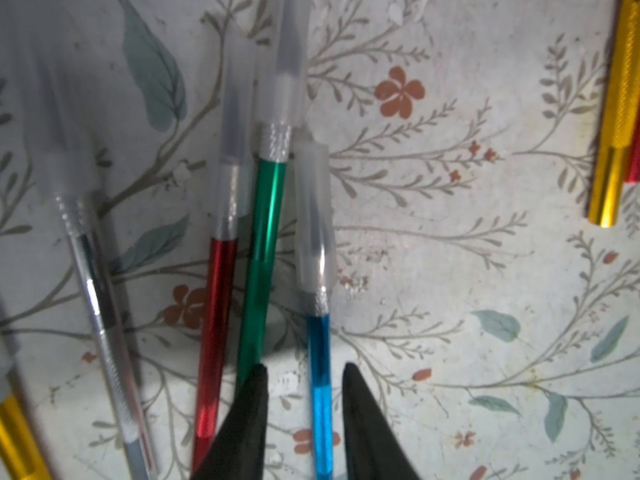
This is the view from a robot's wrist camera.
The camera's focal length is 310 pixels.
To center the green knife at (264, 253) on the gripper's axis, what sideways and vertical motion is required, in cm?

Left 1.0 cm, up 3.8 cm

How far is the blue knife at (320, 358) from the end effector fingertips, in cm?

0.9 cm

